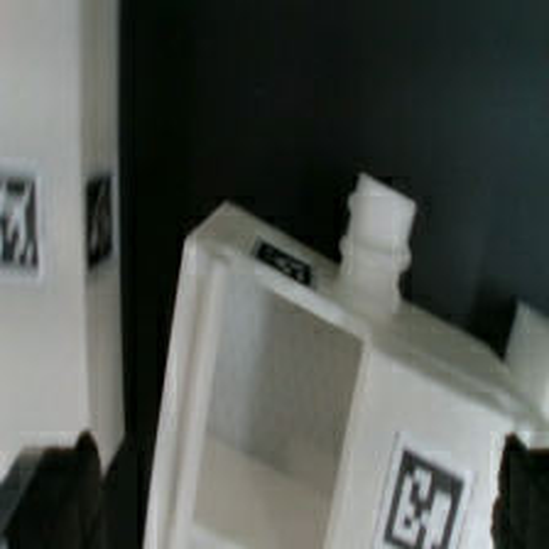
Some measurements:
Using depth, how far is the short white peg @ [376, 229] from the point at [113, 442]? In metres, please. Just the number.
0.132

Using depth, how far is the point at [175, 390] from the cabinet @ [234, 319]? In metres, please. Just the number.
0.053

Using depth, how far is the point at [533, 236] from the point at [442, 202]? In metres, please. Just the number.
0.039

Using depth, how far is the point at [69, 329] from the point at [469, 314]? In metres, please. Just the number.
0.169

